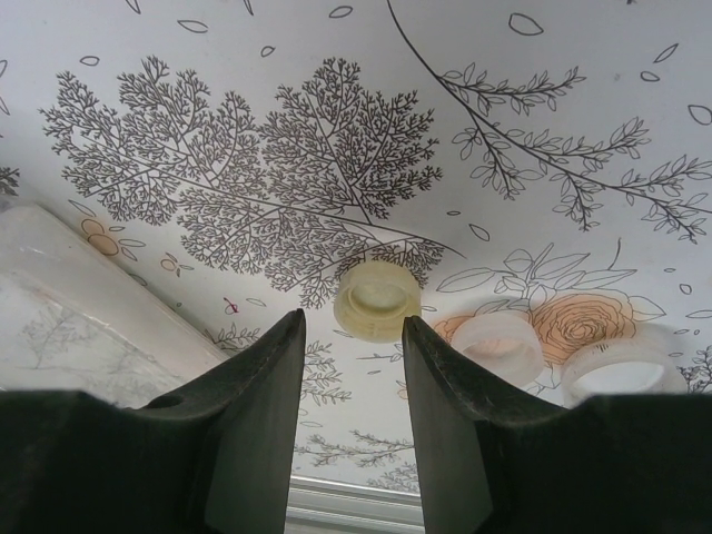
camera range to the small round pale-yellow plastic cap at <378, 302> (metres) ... 0.16
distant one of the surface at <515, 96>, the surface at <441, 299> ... surface at <441, 299>
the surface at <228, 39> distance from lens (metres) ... 0.11
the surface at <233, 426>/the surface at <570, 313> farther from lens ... surface at <570, 313>
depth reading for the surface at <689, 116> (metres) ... 0.11
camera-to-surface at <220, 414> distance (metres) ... 0.06
